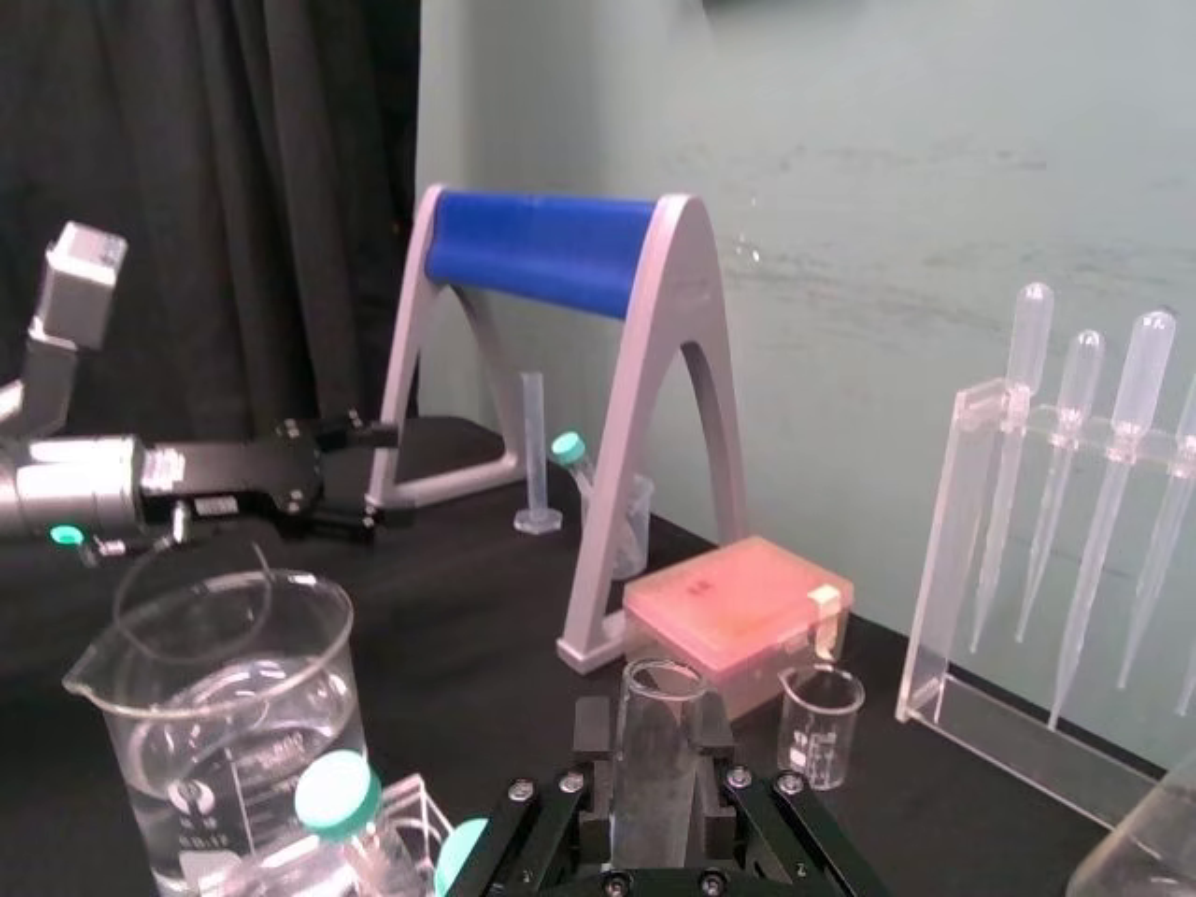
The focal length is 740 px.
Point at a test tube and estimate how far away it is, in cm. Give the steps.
Location: (537, 518)
Endpoints: (538, 372), (538, 533)
Apparent size = 533 - 372 = 161 px
True size ≈ 13.6 cm
Distance = focal length * true size / apparent size = 740 * 13.6 / 161 = 62.5 cm
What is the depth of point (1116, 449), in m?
0.310
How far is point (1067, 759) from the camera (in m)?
0.374
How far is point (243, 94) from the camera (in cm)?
94.0
